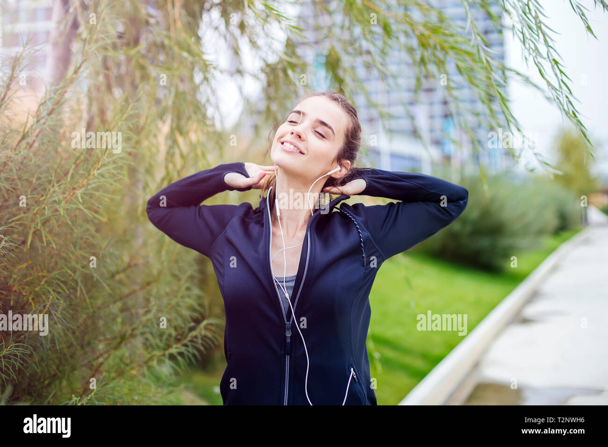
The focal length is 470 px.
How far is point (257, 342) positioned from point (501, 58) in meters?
1.91

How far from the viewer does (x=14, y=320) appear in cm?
171

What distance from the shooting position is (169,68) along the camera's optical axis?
250 cm

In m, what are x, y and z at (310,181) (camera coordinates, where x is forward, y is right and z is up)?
(1.72, 0.02, 0.15)

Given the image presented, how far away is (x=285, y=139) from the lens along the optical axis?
1.63 m

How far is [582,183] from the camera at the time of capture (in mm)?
24859

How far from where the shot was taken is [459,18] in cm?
2494

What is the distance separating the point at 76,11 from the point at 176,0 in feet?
1.85

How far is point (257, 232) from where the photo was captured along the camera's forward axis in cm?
170

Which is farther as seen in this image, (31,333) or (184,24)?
(184,24)

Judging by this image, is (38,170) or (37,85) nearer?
(38,170)

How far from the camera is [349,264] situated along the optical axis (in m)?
1.61

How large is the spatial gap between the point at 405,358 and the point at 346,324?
3582 mm

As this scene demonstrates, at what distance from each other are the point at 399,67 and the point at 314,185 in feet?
5.67

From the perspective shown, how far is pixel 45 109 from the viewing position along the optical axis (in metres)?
1.84

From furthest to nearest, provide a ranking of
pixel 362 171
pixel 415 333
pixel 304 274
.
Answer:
pixel 415 333, pixel 362 171, pixel 304 274

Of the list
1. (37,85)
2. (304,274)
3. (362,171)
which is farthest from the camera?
(37,85)

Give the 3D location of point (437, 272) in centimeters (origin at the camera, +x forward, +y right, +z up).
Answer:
(924, 262, -97)

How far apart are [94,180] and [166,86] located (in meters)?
0.95

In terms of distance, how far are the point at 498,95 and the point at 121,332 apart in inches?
82.2

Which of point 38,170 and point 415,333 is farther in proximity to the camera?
point 415,333

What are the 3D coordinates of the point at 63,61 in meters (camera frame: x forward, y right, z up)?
(2.64, -1.35, 0.91)

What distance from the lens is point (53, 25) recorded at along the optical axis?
2639 millimetres
